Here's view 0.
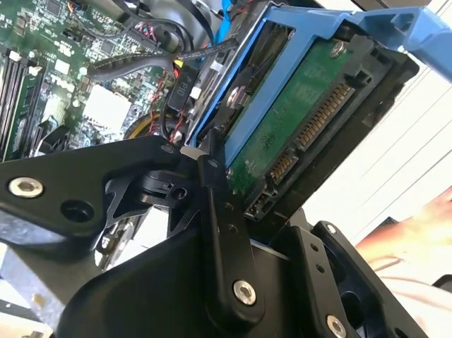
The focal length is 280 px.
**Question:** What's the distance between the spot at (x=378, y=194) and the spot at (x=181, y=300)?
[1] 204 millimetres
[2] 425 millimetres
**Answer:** [2]

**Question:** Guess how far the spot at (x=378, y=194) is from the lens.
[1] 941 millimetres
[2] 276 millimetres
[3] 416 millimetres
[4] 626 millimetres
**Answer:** [3]

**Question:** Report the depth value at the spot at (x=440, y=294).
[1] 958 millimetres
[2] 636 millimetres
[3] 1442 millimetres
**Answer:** [2]

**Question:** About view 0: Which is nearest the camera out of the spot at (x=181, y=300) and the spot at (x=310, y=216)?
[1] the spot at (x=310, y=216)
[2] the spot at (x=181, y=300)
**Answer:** [2]

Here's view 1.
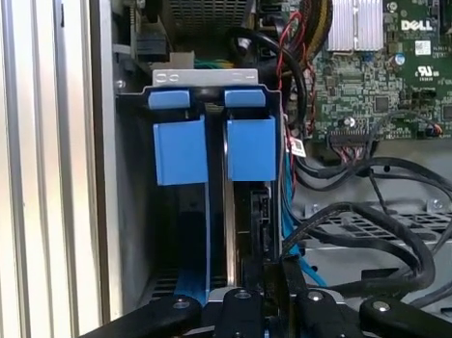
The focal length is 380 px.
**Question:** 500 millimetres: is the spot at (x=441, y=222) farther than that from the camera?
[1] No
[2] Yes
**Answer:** [1]

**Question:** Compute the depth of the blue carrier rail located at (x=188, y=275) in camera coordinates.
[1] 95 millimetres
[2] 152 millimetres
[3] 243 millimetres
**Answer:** [3]

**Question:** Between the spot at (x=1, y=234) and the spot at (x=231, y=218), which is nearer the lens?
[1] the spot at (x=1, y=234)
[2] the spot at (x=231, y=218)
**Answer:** [2]

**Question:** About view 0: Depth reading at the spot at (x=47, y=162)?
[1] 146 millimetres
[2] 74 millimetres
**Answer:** [2]

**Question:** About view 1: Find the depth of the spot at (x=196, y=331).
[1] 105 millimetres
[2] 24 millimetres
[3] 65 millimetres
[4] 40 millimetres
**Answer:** [1]

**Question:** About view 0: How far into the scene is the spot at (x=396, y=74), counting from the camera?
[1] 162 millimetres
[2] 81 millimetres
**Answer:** [2]

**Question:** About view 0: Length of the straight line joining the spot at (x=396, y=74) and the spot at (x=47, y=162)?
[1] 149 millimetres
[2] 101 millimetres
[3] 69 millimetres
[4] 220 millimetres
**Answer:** [2]

